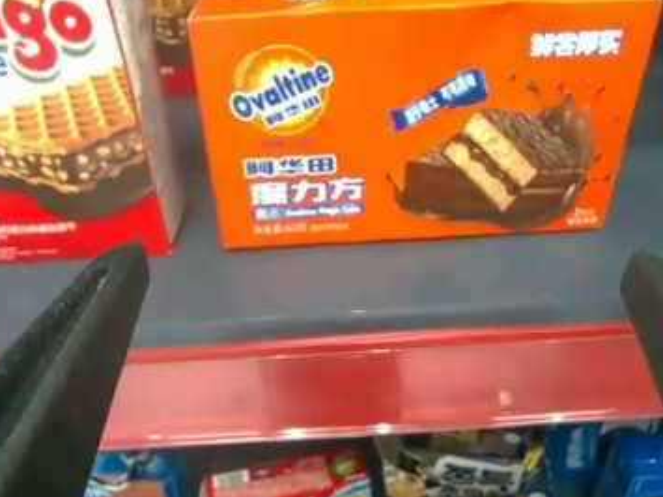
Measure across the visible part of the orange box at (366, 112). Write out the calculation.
Physical size: about 15.8 cm
Edge pixels: (205, 121), (636, 98)
Size in pixels = sqrt((636 - 205)^2 + (121 - 98)^2) = 432 px
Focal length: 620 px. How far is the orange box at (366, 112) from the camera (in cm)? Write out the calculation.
Distance from the camera = focal length * physical size / size in pixels = 620 * 15.8 / 432 = 22.7 cm
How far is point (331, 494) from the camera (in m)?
0.506
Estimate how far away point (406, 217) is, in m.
0.254
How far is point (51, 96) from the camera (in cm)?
21.8
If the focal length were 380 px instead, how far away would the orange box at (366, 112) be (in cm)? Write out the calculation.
Distance from the camera = focal length * physical size / size in pixels = 380 * 15.8 / 432 = 13.9 cm
